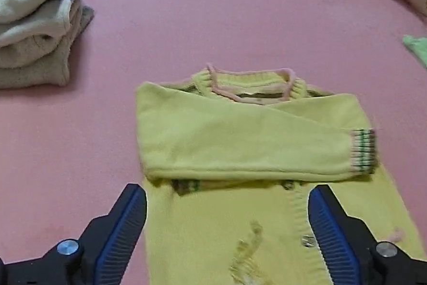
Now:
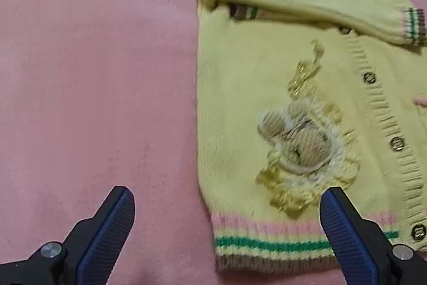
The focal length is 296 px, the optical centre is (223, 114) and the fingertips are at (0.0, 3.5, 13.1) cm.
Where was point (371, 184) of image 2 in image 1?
out of view
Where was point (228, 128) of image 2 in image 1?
out of view
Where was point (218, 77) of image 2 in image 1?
[166, 271]
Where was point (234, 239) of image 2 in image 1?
out of view
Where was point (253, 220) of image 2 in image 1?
out of view
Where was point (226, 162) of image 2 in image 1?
out of view
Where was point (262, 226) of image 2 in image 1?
out of view
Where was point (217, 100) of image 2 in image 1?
out of view
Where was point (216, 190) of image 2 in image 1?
out of view
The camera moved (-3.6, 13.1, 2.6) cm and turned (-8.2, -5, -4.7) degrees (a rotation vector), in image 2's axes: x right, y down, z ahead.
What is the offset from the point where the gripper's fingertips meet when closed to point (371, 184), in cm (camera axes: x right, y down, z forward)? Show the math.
In image 1: out of view, so can't triangulate
Estimated depth ≈ 19.6 cm
Right of the camera ≈ 11.0 cm
Down from the camera ≈ 5.2 cm
From the fingertips = (right, down, depth) - fingertips = (11.0, 5.2, 19.6) - (0.0, 3.5, 13.1) = (11.0, 1.7, 6.5) cm
Between the fingers? no
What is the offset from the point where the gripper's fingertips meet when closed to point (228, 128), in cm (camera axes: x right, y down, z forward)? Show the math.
In image 1: out of view, so can't triangulate
Estimated depth ≈ 20.5 cm
Right of the camera = (x - centre x) · depth / focal length = (228 - 223) · 20.5 / 296 = 0.3 cm
Down from the camera = (y - centre y) · depth / focal length = (128 - 114) · 20.5 / 296 = 1.0 cm
From the fingertips = (right, down, depth) - fingertips = (0.3, 1.0, 20.5) - (0.0, 3.5, 13.1) = (0.3, -2.5, 7.4) cm
Between the fingers? no
